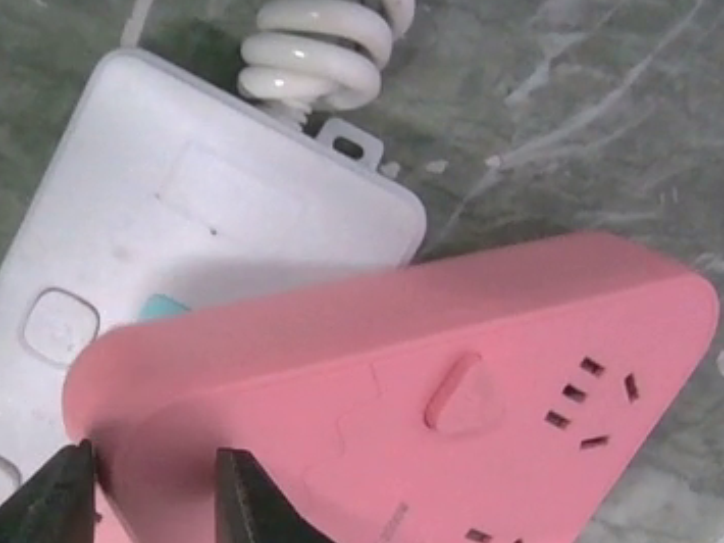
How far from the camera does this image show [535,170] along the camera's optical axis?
0.738ft

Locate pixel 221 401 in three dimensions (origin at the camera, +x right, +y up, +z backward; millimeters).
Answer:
(-23, -21, -143)

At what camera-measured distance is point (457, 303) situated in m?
0.17

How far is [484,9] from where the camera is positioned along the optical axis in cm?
22.1

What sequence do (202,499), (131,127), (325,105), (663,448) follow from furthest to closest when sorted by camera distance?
(663,448) → (325,105) → (131,127) → (202,499)

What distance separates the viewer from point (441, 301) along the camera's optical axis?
174mm

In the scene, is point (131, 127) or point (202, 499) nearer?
point (202, 499)

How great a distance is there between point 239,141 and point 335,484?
7.5 centimetres

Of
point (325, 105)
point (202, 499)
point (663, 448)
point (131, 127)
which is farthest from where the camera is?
point (663, 448)

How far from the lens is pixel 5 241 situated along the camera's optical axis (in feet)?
0.70

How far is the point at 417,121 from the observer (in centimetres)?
22.2

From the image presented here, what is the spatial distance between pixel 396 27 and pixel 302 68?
25 mm

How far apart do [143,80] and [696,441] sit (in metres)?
0.16

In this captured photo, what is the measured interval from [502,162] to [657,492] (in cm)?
9.1

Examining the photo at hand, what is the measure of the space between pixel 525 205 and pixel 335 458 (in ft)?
0.30

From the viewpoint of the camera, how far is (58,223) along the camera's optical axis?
185 mm

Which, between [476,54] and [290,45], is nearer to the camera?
[290,45]

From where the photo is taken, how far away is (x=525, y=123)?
224 mm

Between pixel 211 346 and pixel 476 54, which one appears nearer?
pixel 211 346

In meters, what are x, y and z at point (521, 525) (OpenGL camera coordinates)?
(0.033, -0.054, -0.194)

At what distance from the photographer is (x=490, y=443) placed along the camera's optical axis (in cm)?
17.9

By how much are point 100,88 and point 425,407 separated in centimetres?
9.4

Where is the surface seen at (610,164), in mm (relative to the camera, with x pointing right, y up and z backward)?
(57, 25, -227)
